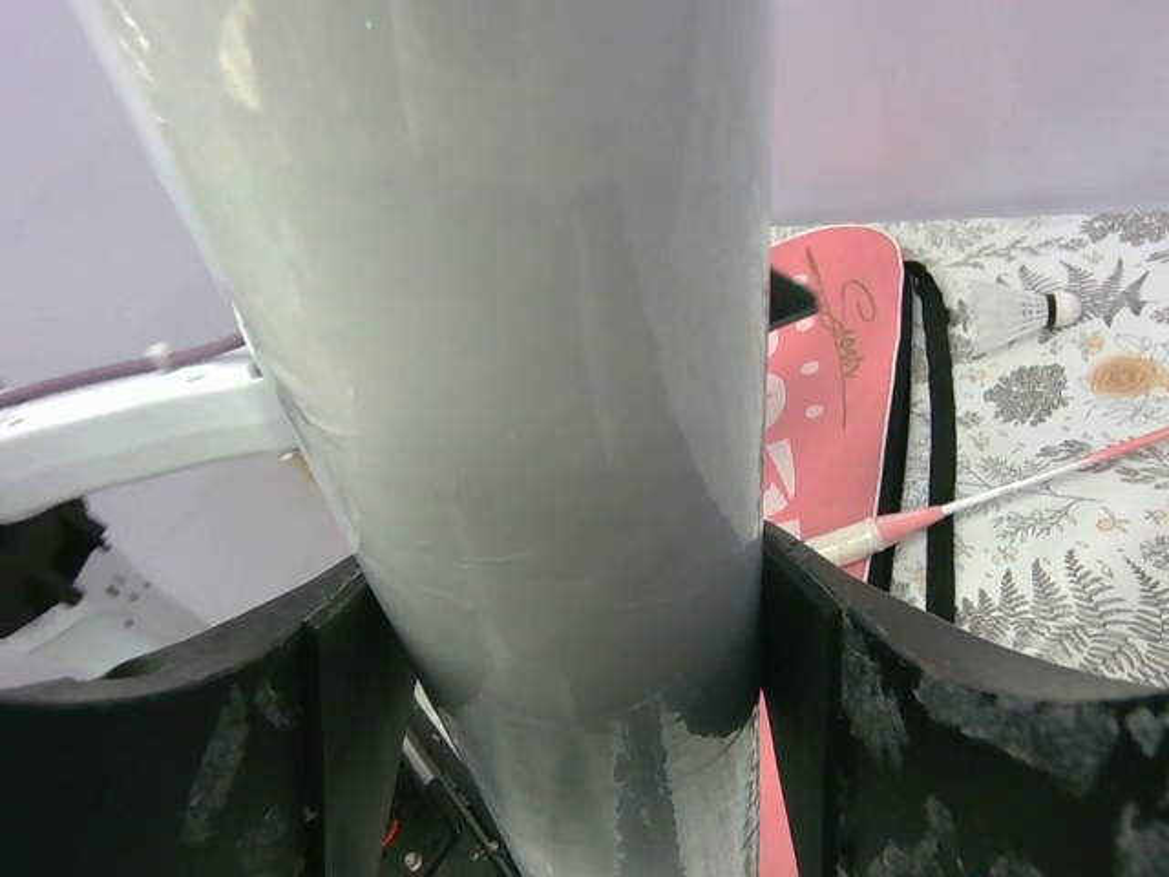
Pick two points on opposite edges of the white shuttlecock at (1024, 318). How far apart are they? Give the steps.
Actual size ~ 8.3 cm
Endpoints: (970, 318), (1078, 318)
Size in the image = 1078 - 970 = 108 px
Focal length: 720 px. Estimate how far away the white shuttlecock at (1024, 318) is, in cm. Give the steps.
Depth = focal length * actual size / size in the image = 720 * 8.3 / 108 = 55.3 cm
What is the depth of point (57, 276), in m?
0.664
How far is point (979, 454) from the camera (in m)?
0.529
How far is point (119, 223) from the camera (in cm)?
68.2
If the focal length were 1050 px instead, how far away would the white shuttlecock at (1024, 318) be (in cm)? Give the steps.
Depth = focal length * actual size / size in the image = 1050 * 8.3 / 108 = 80.7 cm
